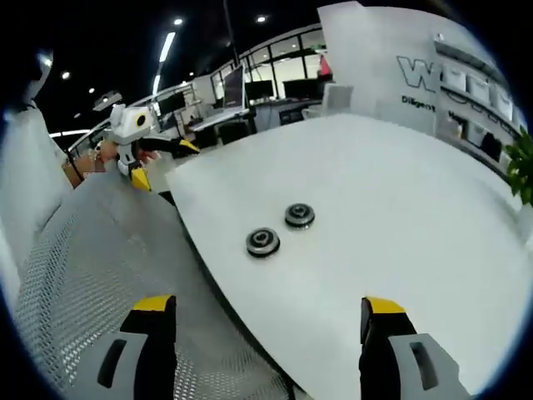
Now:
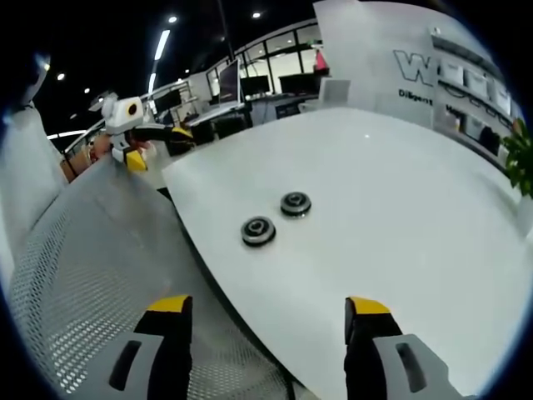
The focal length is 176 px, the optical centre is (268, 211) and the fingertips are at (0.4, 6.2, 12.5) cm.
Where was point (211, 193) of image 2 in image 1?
[215, 201]
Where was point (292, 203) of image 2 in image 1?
[296, 215]
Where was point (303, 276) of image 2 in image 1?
[307, 286]
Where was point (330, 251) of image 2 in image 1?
[333, 262]
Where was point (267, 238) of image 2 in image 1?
[271, 249]
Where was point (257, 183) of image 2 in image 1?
[261, 193]
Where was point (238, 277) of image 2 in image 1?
[243, 286]
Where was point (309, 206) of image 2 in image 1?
[313, 217]
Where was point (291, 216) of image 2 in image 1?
[296, 227]
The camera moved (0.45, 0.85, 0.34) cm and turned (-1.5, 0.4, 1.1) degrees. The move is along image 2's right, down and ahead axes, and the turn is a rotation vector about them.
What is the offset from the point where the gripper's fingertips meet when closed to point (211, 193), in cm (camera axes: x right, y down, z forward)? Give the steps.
In image 1: (215, 201)
Lens distortion: small
With the camera's turn undone = (215, 201) rotated by (1.5, -0.4, -1.1) degrees = (213, 197)
Shift in y = 197 − 193 = 4 px, too small to triangulate
Depth ≈ 33.8 cm
Right of the camera ≈ -11.4 cm
Down from the camera ≈ -3.5 cm
From the fingertips = (right, down, depth) − fingertips = (-11.4, -3.5, 33.8) − (0.4, 6.2, 12.5) = (-11.8, -9.7, 21.3) cm
If I closed now, would that point be between the fingertips? no
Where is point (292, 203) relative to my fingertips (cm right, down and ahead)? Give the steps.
In image 1: (296, 215)
Lens distortion: small
With the camera's turn undone = (296, 215) rotated by (1.5, -0.4, -1.1) degrees = (295, 210)
Shift in y = 210 − 203 = 7 px, too small to triangulate
Depth ≈ 24.3 cm
Right of the camera = (x − centre x) × depth / focal length = (292 − 268) × 24.3 / 176 = 3.3 cm
Down from the camera = (y − centre y) × depth / focal length = (203 − 211) × 24.3 / 176 = -1.1 cm
From the fingertips = (right, down, depth) − fingertips = (3.3, -1.1, 24.3) − (0.4, 6.2, 12.5) = (2.9, -7.3, 11.8) cm
If I closed now, would that point be between the fingertips? no
